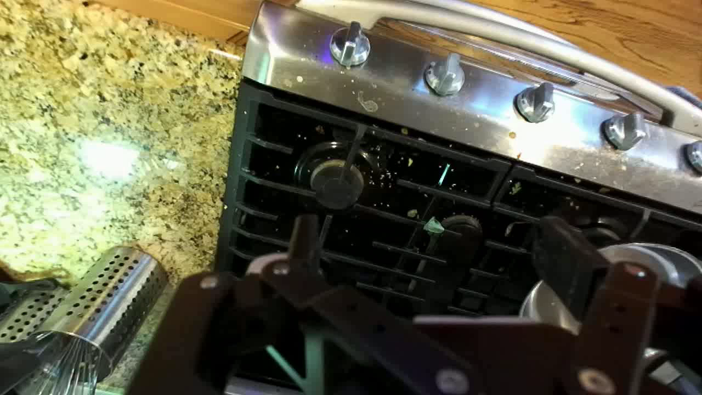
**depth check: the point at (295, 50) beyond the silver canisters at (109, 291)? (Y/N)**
N.

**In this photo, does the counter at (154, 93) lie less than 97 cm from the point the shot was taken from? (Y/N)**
Y.

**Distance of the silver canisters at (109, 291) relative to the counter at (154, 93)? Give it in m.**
0.312

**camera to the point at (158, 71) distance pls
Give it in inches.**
20.8

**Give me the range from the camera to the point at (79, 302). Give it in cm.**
58.9

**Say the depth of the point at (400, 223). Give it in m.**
0.624

